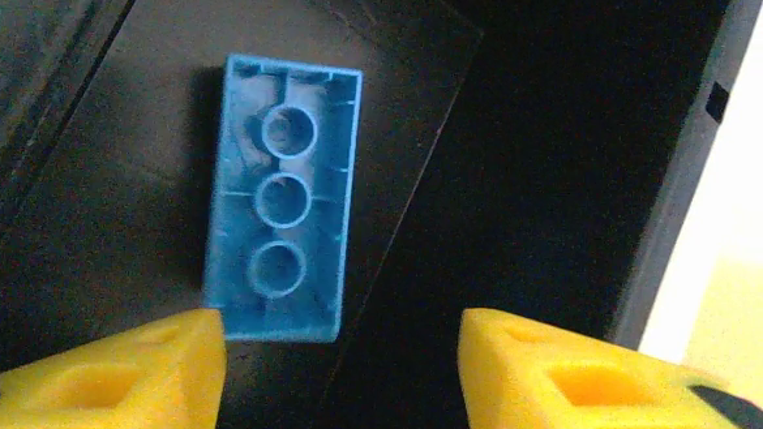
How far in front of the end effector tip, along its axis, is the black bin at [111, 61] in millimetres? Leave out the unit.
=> 55
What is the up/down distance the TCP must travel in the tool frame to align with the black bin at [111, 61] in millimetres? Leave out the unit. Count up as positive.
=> 35
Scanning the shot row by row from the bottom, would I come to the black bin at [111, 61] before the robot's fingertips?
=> no
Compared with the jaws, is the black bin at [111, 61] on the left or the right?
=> left
